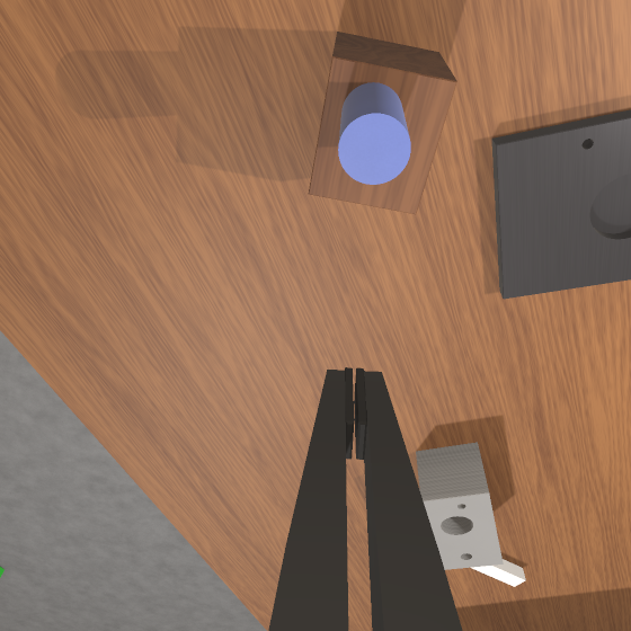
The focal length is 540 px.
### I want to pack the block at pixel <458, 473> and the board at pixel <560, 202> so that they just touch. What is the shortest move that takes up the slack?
0.157 meters

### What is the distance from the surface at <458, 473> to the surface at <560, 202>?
0.236 meters

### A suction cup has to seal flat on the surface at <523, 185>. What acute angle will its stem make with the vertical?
0 deg

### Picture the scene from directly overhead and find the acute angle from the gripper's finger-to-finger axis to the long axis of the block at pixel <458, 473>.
72 deg

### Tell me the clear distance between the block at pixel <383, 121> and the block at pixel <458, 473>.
0.257 meters

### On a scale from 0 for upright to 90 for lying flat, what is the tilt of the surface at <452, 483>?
0 deg

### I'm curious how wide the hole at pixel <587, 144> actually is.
0.006 meters

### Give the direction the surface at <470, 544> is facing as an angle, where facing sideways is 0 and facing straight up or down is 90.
90 deg

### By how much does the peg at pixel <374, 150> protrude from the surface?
0.048 meters

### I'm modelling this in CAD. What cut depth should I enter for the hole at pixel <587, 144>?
0.005 meters

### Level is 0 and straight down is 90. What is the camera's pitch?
54 deg

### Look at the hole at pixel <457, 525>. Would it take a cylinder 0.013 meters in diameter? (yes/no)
yes

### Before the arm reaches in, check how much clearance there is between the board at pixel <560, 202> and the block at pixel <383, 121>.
0.044 meters

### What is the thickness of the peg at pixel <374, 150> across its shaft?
0.028 meters

